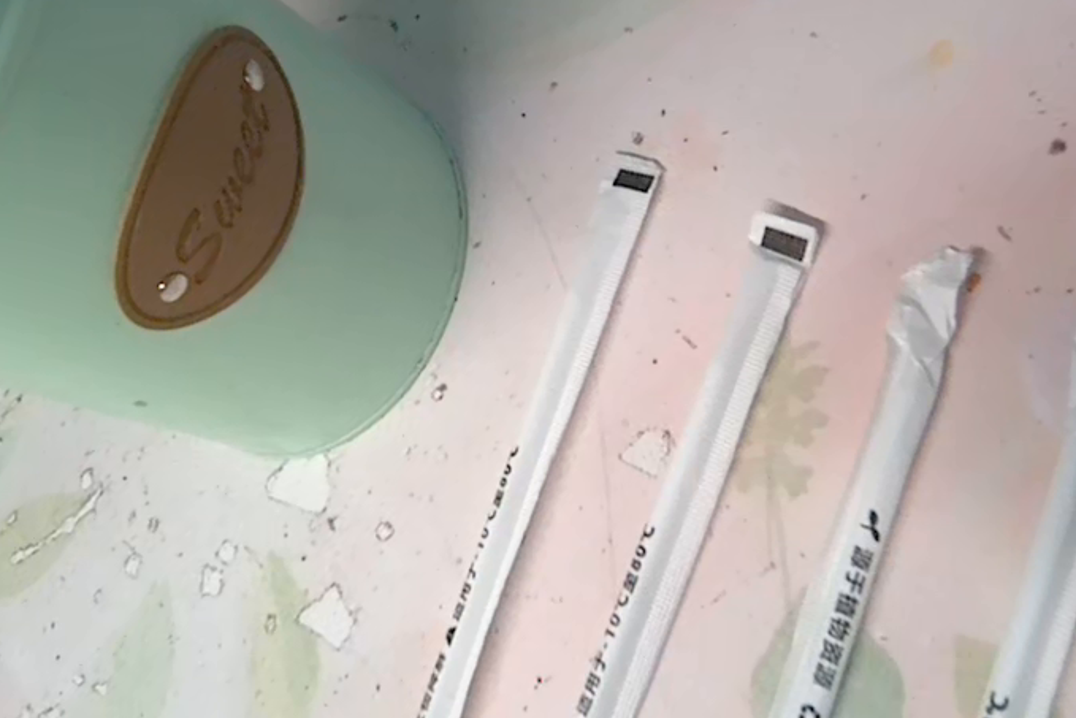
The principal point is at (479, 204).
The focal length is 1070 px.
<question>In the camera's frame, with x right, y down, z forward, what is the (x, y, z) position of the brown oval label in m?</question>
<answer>(-0.058, -0.007, 0.210)</answer>
